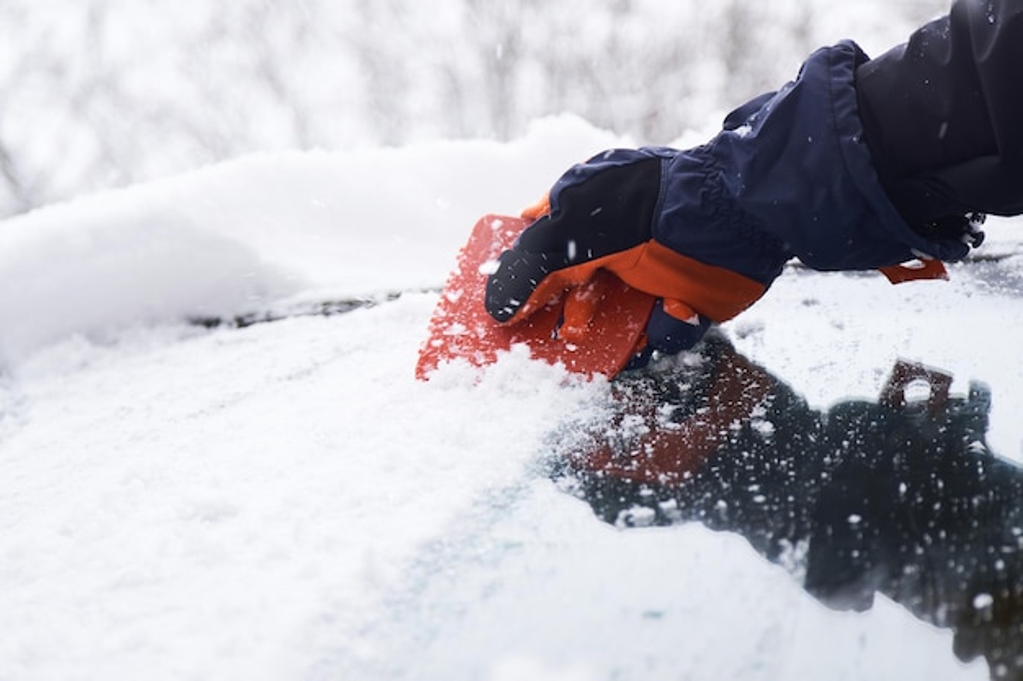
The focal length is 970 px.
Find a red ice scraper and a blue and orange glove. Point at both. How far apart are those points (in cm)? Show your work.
Red ice scraper: pixel (546, 332), depth ≈ 50.8 cm
Blue and orange glove: pixel (620, 249), depth ≈ 46.9 cm
Offset across the image ≈ 5.3 cm
Depth offset = 50.8 - 46.9 = 3.9 cm
Straight-line distance = sqrt(offset across the image^2 + depth offset^2) = sqrt(5.3^2 + 3.9^2) = 6.6 cm
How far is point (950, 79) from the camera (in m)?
0.39
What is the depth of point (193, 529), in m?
0.39
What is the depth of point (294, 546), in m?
0.37
